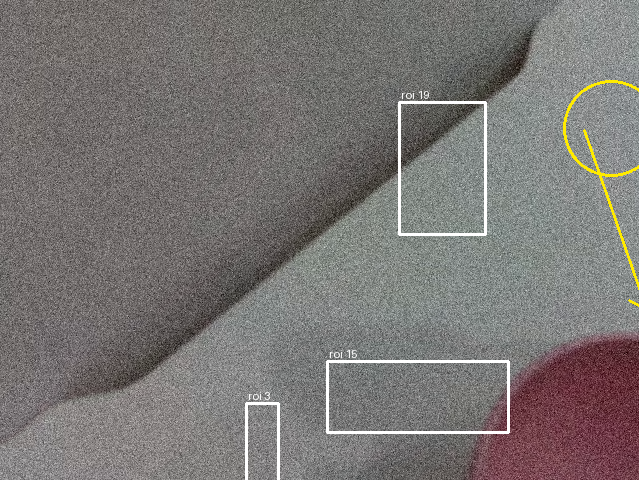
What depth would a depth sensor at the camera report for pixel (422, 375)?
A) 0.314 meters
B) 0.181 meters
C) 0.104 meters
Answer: A
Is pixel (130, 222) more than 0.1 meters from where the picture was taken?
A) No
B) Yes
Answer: B
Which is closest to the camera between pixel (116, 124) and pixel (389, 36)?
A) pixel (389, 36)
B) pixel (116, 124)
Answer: B
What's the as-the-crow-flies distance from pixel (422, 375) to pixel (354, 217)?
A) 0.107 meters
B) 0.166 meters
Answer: A
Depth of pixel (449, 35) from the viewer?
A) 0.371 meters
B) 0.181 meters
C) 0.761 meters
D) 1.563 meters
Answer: A
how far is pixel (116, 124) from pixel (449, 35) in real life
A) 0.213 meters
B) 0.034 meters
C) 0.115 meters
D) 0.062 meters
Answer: A
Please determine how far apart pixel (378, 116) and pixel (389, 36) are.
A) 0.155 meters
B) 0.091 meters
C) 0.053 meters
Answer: C
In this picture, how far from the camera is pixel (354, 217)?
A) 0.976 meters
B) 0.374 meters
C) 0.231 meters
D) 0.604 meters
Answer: B
